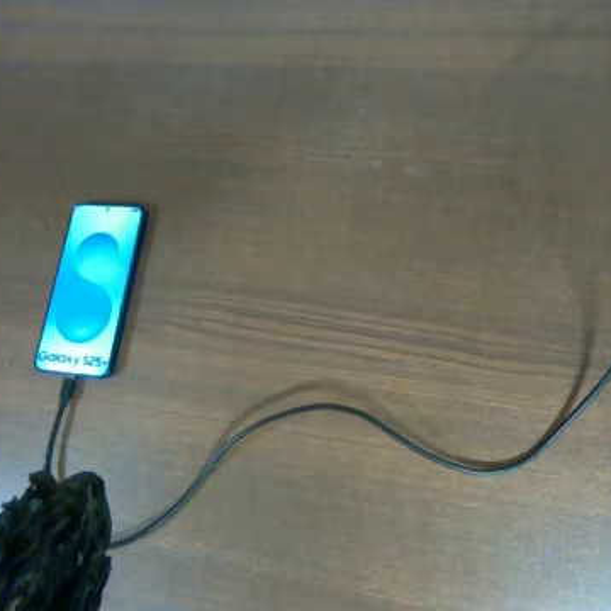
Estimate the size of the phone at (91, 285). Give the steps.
Actual span ≈ 15.8 cm
Opposite edges: (71, 374), (111, 204)
Span in the image = √((111 - 71)² + (374 - 204)²) = 175 px
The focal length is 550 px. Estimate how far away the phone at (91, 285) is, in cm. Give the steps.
Depth = focal length × actual span / span in the image = 550 × 15.8 / 175 = 49.7 cm
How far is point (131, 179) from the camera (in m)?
0.52
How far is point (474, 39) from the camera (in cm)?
51.2
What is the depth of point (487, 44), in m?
0.51
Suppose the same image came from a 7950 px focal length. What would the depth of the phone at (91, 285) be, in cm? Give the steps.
Depth = focal length × actual span / span in the image = 7950 × 15.8 / 175 = 717.8 cm
